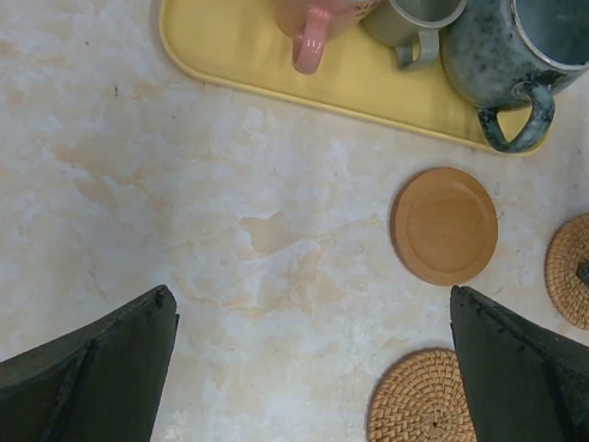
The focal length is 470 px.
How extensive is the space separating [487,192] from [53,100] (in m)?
0.316

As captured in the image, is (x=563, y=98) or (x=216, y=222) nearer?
(x=216, y=222)

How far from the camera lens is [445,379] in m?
0.343

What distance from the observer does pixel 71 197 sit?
296 mm

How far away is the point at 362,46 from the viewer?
348 mm

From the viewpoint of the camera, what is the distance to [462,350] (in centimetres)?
13.3

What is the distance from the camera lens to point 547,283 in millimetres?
374

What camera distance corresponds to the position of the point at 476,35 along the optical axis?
303mm

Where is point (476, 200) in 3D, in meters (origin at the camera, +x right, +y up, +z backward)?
(0.142, 0.016, -0.359)

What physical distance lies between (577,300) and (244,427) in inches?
11.29

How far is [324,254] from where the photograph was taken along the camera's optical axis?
332 millimetres

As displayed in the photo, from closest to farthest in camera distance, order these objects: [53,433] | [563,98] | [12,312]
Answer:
[53,433], [12,312], [563,98]

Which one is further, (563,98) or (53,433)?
(563,98)

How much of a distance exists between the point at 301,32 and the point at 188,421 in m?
0.256

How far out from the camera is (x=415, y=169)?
354 millimetres

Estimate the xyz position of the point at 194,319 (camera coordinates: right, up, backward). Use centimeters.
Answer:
(-6.5, -6.5, -30.8)

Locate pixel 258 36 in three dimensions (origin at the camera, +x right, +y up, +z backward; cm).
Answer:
(-2.5, 12.8, -32.9)

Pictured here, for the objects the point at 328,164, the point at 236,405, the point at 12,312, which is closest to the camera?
the point at 12,312

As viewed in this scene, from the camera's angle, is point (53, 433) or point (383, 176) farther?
point (383, 176)

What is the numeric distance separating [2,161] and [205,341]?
16.7 centimetres

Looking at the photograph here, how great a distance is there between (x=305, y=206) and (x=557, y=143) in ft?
0.747

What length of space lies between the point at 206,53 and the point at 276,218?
12.0cm

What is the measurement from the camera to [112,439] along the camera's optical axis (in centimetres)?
10.3
